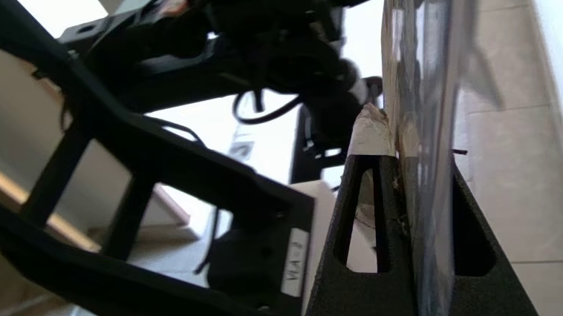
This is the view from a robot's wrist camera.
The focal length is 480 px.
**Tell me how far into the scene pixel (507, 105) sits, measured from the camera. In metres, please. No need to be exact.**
~1.71 metres

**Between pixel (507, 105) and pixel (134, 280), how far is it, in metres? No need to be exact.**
~1.75 metres

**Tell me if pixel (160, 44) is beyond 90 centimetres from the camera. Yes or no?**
no

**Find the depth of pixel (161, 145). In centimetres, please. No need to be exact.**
~28 centimetres

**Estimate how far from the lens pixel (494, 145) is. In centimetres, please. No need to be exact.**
~162 centimetres

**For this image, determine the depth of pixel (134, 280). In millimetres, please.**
~230 millimetres

